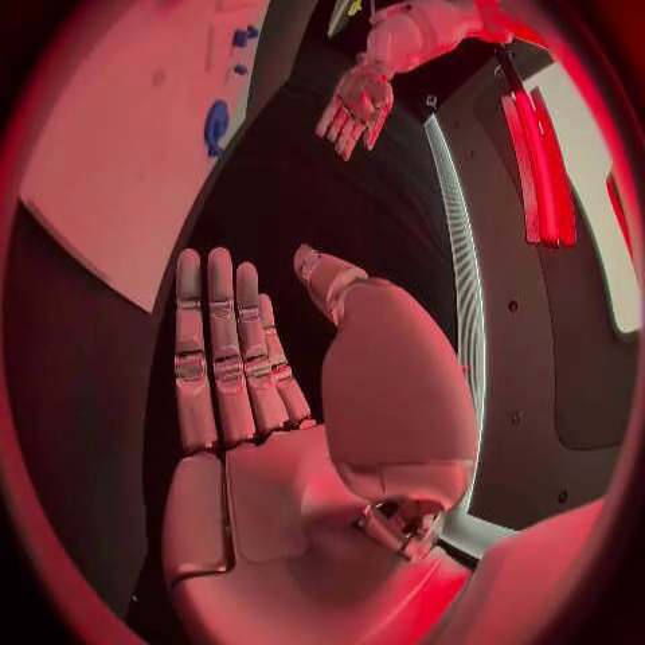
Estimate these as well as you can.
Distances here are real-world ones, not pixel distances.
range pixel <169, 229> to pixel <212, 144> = 12.8cm
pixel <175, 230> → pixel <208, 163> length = 11.6cm
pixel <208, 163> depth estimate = 23.4cm
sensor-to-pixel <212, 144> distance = 20.4cm
